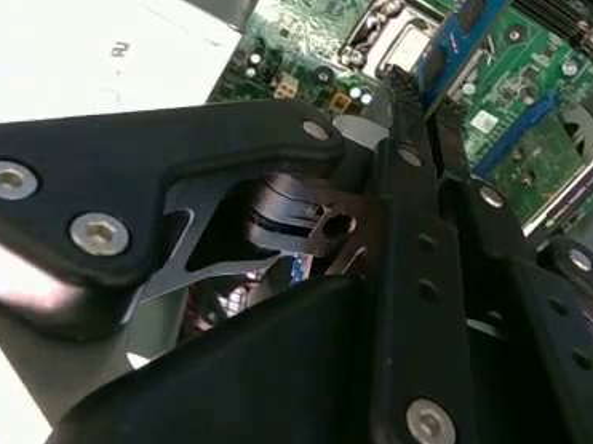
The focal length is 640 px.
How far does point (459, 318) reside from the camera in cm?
8.2

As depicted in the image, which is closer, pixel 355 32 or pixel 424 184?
pixel 424 184

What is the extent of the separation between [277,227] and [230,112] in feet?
0.072

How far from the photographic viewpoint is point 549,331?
3.33 inches

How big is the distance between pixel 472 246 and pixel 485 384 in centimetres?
3.1

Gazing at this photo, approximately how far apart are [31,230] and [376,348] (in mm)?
40

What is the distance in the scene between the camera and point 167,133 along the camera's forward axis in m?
0.096

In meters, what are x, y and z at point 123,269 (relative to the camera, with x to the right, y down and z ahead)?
(-0.019, 0.005, 0.073)

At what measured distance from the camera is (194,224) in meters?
0.100

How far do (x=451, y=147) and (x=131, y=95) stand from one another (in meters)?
0.109

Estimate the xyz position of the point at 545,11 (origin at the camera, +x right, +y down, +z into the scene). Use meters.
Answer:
(0.128, -0.108, 0.306)

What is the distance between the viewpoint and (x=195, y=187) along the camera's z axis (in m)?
0.094

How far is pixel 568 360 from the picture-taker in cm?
8.1

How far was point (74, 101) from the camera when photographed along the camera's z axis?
0.204 meters

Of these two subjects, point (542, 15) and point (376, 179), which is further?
point (542, 15)

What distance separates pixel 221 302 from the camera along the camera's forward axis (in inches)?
10.75

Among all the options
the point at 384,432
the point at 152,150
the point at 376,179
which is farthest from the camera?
the point at 376,179

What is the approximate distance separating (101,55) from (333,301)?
0.138 meters

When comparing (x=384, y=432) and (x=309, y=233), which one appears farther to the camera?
(x=309, y=233)

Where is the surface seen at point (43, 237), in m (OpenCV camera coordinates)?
(-0.027, 0.001, 0.072)

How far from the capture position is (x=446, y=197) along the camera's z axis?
0.412ft

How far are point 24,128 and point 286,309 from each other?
4.1 cm

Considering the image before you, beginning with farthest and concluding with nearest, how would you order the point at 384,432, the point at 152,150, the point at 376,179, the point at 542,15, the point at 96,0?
1. the point at 542,15
2. the point at 96,0
3. the point at 376,179
4. the point at 152,150
5. the point at 384,432
